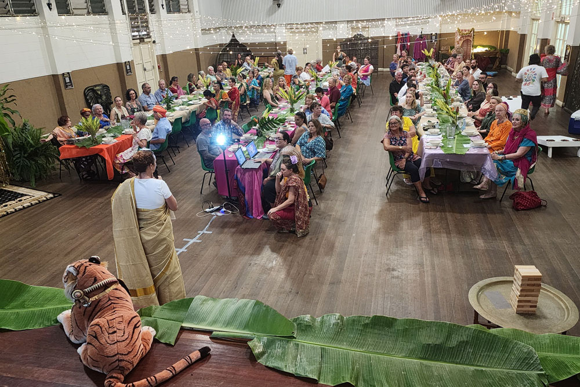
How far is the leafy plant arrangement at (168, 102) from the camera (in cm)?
896.1
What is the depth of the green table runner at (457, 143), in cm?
577.3
